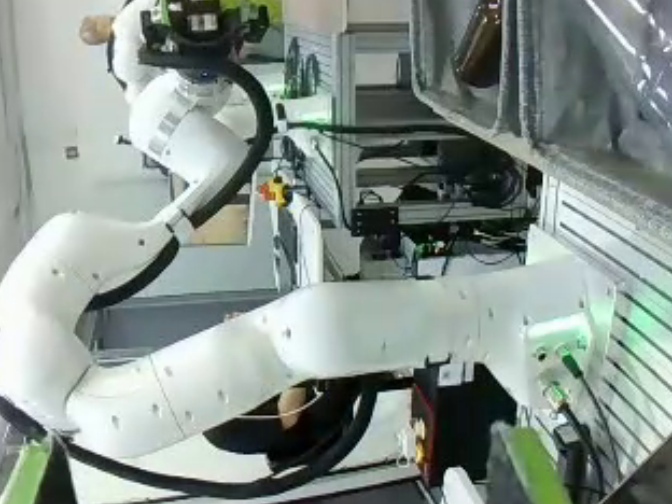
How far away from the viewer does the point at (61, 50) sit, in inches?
213.6 inches.
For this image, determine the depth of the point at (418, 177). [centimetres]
251.1 centimetres.
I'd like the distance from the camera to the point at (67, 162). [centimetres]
560.0 centimetres.
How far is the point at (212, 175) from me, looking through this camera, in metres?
1.016 metres.
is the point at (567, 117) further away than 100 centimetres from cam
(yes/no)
No.
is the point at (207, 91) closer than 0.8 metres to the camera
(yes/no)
No.
